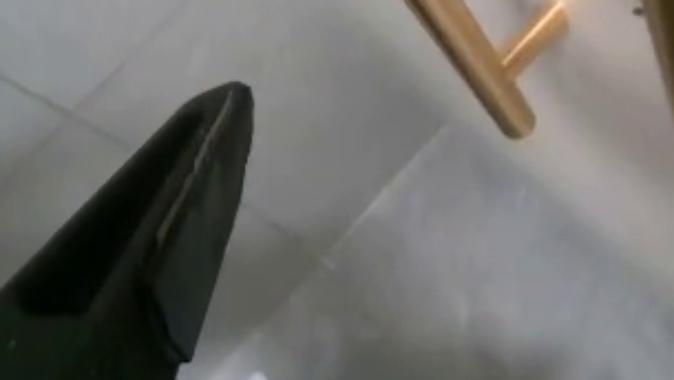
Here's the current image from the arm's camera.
(1) Between the spot at x=604, y=288 and the spot at x=286, y=354, which is at greater depth?
Solution: The spot at x=286, y=354
(2) Where along the depth axis is the spot at x=480, y=356, counting from the camera? No need to be exact.
Solution: 774 millimetres
(3) Camera-to-spot at x=69, y=149 range? No need to be exact.
Solution: 679 millimetres
